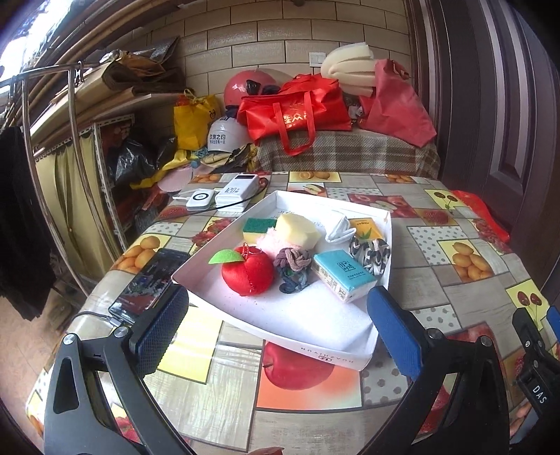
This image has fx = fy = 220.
**Question:** What depth does the camera see the teal tissue pack at x=345, y=275 at?
**Answer:** approx. 230 mm

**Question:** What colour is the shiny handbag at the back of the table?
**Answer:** Red

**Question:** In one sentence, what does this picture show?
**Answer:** Black robotic gripper fingers are in front of a white tray of assorted small items on a fruit-patterned table in a cluttered room.

**Question:** Which would the camera see as farther away: the white tray at x=315, y=315 or the spot at x=185, y=181?
**Answer:** the spot at x=185, y=181

**Question:** farther from camera: the white cloth at x=338, y=228 or the green scrub sponge at x=259, y=228?
**Answer:** the green scrub sponge

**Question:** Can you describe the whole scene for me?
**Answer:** A table with a patterned cover of fruit and checks holds a white tray filled with small items, including a red apple-like object, a teal and white box and some bunched fabric pieces. Behind it are a red handbag and other bags against a tiled wall, with cluttered shelving on the left and dark curtains on the right. Black gripper fingers reach in from the bottom of the view.

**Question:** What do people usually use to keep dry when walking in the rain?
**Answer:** An umbrella or raincoat

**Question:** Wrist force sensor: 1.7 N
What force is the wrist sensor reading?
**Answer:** 1.7 N

